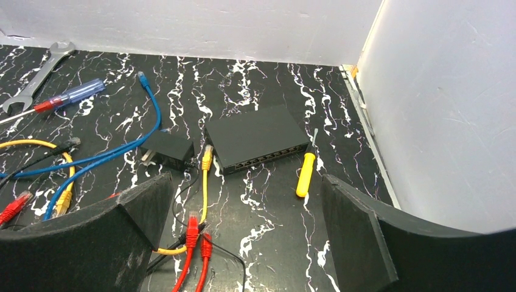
Prompt: Moving sideways at a steady speed, the red plug at [13, 209] would exit the picture quickest by heading which way, right or left?
Response: left

Prompt: If this photo were mirrored horizontally, which would appear on the left, the yellow plug at [209, 150] or the red plug at [13, 209]?
Response: the yellow plug

Prompt: If the gripper pushed the yellow plug at [209, 150] sideways away from itself, which way would the yellow plug at [209, 150] slide, left or right, from the camera's view?
Response: left

